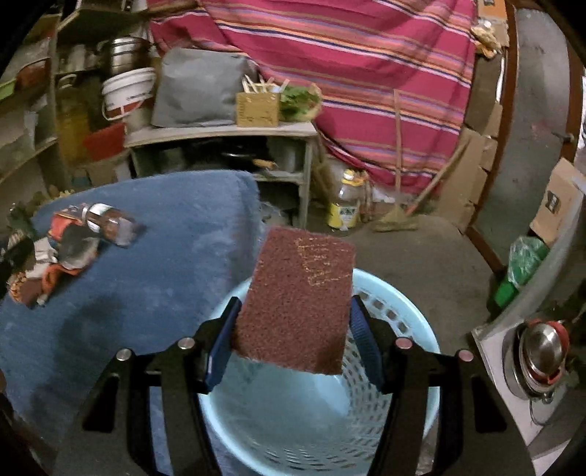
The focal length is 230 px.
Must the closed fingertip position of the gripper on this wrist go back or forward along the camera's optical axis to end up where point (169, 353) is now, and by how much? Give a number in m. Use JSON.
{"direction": "back", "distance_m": 0.064}

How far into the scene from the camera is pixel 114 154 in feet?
2.20

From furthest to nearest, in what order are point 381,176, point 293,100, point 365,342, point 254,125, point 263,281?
1. point 381,176
2. point 293,100
3. point 254,125
4. point 263,281
5. point 365,342

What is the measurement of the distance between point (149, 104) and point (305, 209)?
935 mm

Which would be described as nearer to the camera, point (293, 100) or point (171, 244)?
point (171, 244)

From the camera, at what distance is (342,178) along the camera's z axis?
1029mm

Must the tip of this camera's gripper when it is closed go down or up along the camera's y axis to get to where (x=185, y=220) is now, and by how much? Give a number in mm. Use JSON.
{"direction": "up", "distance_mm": 70}

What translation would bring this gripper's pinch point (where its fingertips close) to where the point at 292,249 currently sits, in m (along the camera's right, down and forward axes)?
(-0.002, -0.031, 0.002)

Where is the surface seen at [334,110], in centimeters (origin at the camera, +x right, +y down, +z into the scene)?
(20.8, -67.5, 101.9)

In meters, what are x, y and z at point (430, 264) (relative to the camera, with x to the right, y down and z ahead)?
(0.713, 0.126, 1.026)

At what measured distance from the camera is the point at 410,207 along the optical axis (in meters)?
1.29

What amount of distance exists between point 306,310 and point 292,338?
1.7 centimetres

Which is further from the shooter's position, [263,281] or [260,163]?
[260,163]

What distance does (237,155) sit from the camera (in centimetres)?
78.2

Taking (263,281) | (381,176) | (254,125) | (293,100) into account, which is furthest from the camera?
(381,176)

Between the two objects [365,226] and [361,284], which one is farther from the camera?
[365,226]

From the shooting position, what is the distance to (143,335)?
18.3 centimetres

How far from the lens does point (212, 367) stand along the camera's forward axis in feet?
0.22

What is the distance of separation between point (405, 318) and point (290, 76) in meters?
1.11

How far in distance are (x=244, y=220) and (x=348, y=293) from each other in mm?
317

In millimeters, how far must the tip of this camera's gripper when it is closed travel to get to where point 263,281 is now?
26

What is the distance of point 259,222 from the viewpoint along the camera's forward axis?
0.49 metres

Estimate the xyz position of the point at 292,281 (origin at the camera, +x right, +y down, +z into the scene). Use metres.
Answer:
(-0.001, 0.022, 0.119)

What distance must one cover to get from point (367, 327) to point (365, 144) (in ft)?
4.07

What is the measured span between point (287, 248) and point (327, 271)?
0.03m

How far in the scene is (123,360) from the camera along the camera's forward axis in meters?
0.05

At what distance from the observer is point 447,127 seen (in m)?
1.01
